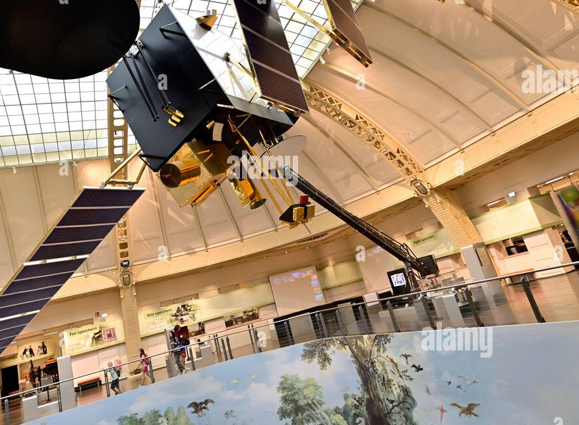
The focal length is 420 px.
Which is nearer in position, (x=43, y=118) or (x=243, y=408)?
(x=243, y=408)

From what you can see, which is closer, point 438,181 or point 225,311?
point 438,181

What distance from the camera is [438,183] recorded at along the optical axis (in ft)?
81.4

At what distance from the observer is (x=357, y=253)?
35519 millimetres

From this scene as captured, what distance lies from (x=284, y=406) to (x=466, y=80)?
17.2 m

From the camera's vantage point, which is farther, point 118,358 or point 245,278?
point 245,278

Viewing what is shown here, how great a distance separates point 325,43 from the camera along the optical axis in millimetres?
22268

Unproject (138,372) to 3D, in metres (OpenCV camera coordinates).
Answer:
(-6.12, 6.42, 16.66)

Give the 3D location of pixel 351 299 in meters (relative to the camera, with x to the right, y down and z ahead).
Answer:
(4.93, 7.07, 34.65)

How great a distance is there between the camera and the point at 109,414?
15023 mm

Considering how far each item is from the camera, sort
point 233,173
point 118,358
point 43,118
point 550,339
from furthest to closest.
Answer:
point 118,358 → point 43,118 → point 233,173 → point 550,339

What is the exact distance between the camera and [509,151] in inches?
839

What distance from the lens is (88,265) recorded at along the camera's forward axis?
28.8 m

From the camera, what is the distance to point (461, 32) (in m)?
18.9

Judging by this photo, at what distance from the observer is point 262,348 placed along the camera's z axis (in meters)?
17.5

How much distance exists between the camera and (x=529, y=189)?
23.8 metres

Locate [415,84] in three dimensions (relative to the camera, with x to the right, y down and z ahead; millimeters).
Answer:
(6525, -6703, 22026)

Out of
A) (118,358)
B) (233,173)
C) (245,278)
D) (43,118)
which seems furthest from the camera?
(245,278)

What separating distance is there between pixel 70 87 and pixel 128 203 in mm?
10915

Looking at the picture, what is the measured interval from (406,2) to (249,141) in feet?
37.6

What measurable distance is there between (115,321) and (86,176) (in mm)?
11027

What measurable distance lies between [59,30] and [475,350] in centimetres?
1271

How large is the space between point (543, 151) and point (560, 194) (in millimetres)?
6119
